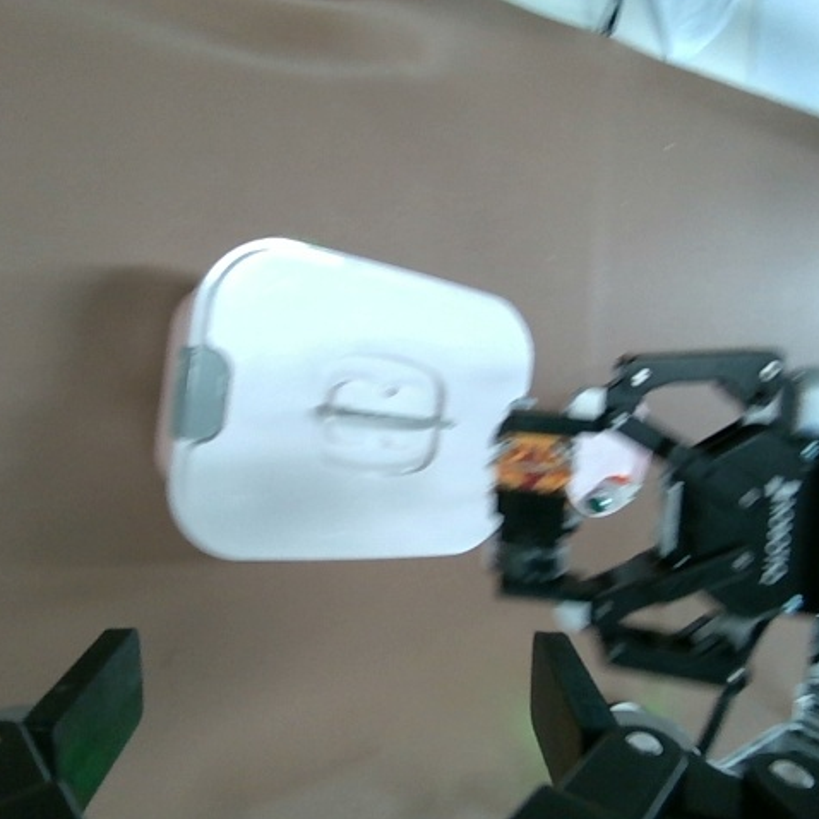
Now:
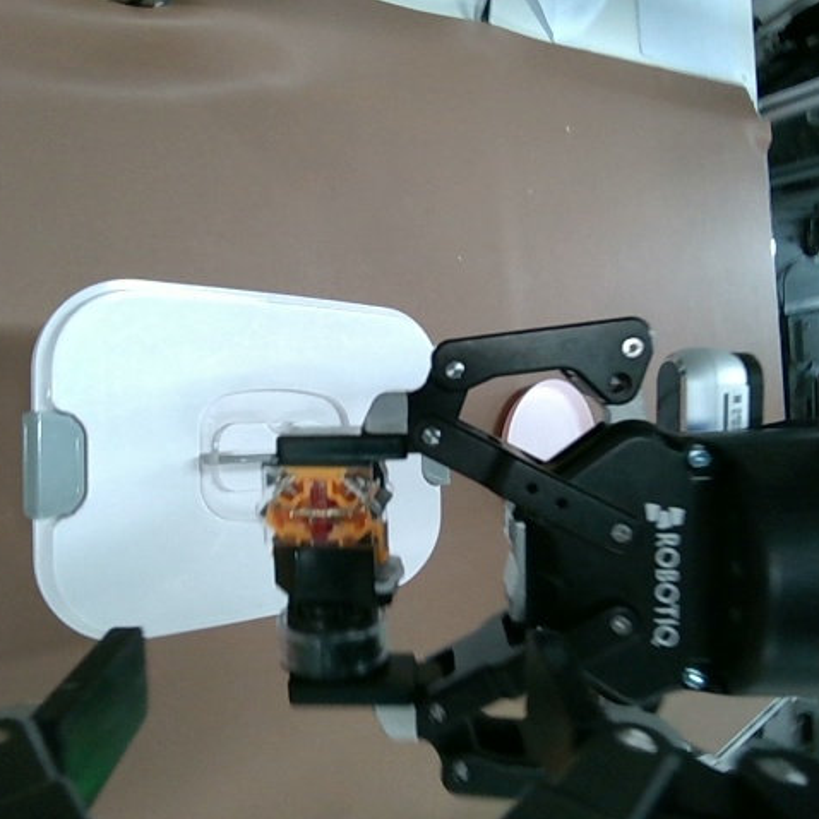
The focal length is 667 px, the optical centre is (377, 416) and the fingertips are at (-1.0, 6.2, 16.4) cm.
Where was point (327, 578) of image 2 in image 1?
[530, 514]
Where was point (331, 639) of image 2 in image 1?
[528, 555]
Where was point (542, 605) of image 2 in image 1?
[687, 543]
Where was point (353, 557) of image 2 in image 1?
[549, 502]
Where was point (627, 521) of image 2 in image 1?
[752, 492]
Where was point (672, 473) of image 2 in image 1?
[789, 461]
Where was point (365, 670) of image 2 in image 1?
[548, 579]
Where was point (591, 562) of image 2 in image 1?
[723, 518]
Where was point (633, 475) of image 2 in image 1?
[760, 460]
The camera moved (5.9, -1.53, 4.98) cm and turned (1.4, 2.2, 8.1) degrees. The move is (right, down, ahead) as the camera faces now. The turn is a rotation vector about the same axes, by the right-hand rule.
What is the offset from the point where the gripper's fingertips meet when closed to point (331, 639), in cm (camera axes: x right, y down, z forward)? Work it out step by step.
Same point in image 1: (528, 555)
Lens distortion: small
Corrected for the turn = (528, 555) rotated by (-1.4, -2.2, -8.1) degrees = (521, 550)
Disparity in x = 521 - 331 = 190 px
Pixels from centre = 521 - 377 = 144 px
Depth = (focal length × move right - pixels from centre × move ahead) / disparity = (667 × 5.9 - 144 × 4.98) / 190 = (3935.3 - 717.12) / 190 = 3218.18 / 190 = 16.9 cm
Right of the camera = (x - centre x) × depth / focal length = (331 - 377) × 16.9 / 667 = -1.2 cm
Down from the camera = (y - centre y) × depth / focal length = (639 - 416) × 16.9 / 667 = 5.7 cm
From the fingertips = (right, down, depth) - fingertips = (-1.2, 5.7, 16.9) - (-1.0, 6.2, 16.4) = (-0.2, -0.5, 0.5) cm
Between the fingers? maybe
